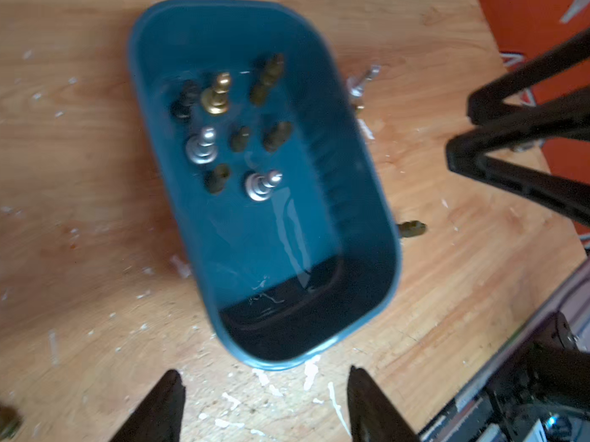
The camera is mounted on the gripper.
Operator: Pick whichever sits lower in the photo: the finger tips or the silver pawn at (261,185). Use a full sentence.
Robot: The finger tips are lower in the photo.
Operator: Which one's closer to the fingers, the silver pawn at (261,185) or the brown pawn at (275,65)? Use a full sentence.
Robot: Given the silver pawn at (261,185) and the brown pawn at (275,65), the closer one to the gripper is the silver pawn.
